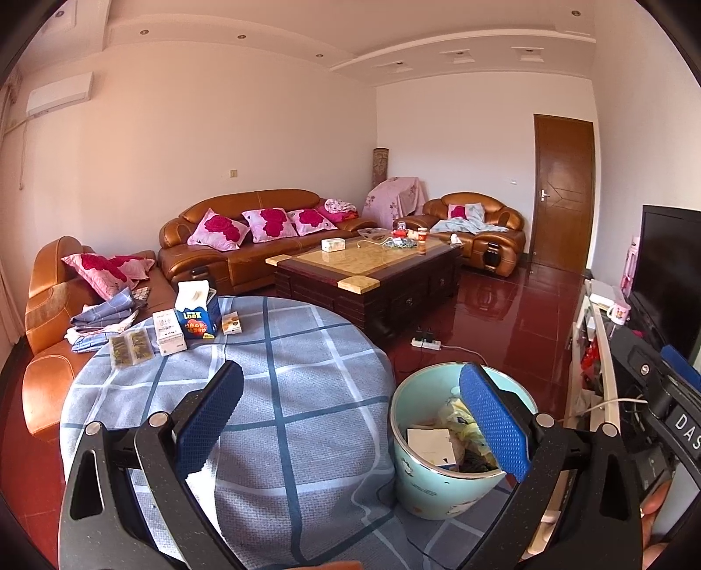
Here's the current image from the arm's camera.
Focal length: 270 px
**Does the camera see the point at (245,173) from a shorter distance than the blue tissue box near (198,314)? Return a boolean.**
False

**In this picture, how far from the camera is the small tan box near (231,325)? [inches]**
19.3in, roughly.

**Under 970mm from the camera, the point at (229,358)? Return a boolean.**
True

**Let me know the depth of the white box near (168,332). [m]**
Maybe 0.419m.

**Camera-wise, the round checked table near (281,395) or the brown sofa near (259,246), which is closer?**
I'd say the round checked table.

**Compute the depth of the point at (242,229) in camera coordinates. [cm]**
234.9cm, roughly.

